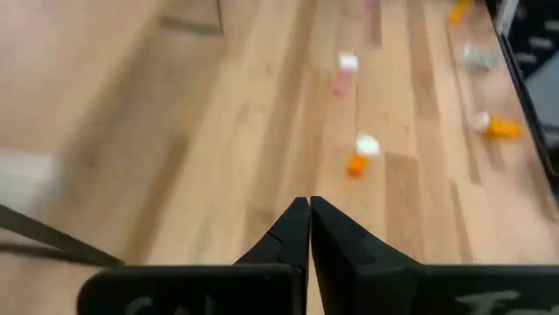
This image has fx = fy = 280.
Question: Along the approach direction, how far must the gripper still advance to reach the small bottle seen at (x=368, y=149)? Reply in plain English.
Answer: The small bottle seen at (x=368, y=149) lies ahead of the gripper tips, along the gripper axis, by 21.5 centimetres.

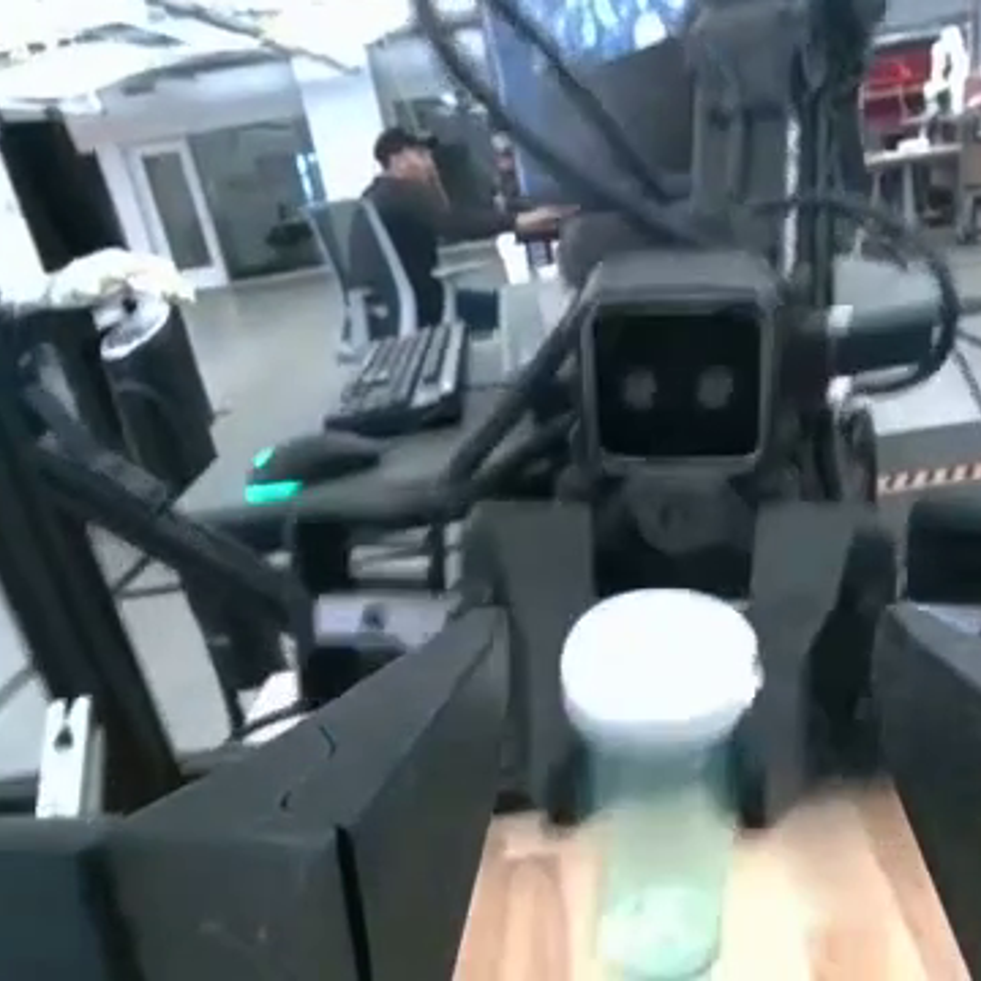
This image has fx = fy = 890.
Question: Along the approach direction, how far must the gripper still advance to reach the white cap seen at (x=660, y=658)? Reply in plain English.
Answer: The white cap seen at (x=660, y=658) lies ahead of the gripper tips, along the gripper axis, by 0.9 centimetres.

